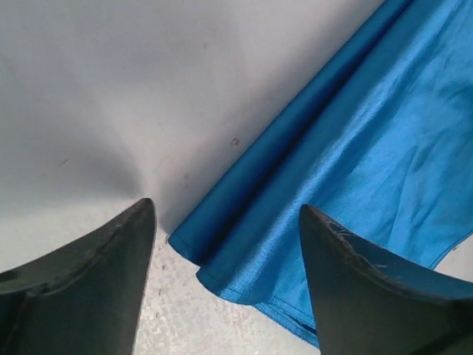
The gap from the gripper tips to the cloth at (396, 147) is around 14 cm.
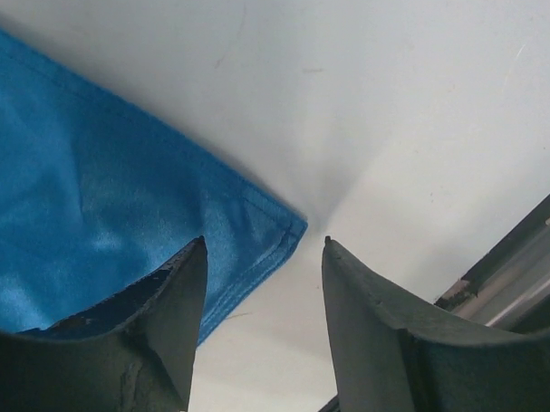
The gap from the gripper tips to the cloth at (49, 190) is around 8 cm.
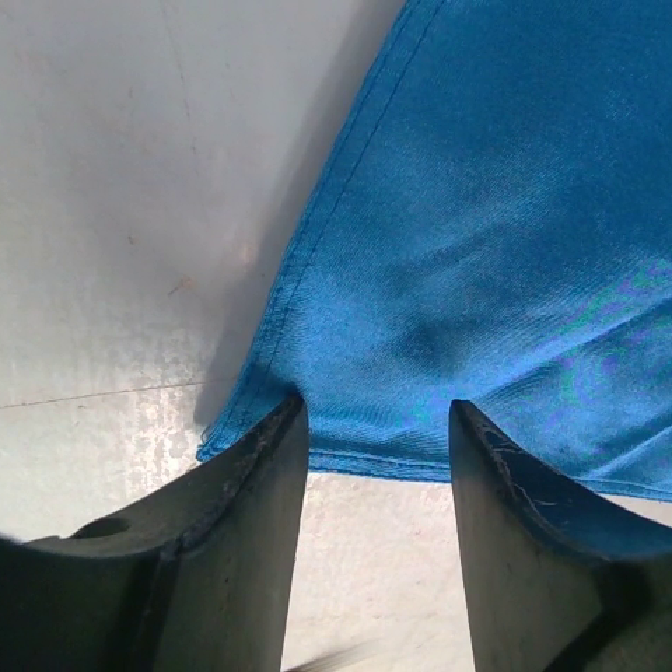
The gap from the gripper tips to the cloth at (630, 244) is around 8 cm.
